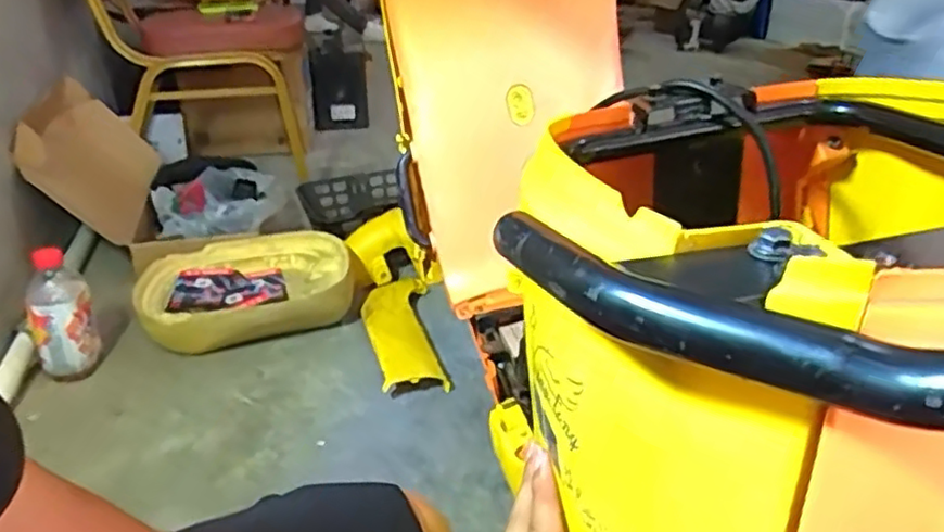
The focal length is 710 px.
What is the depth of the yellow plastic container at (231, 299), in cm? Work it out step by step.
Opposite edges: (135, 312), (358, 264)
Actual span ≈ 42.4 cm
Span in the image = √((358 − 135)² + (312 − 264)²) = 228 px
Depth = focal length × actual span ÷ span in the image = 710 × 42.4 ÷ 228 = 132.0 cm
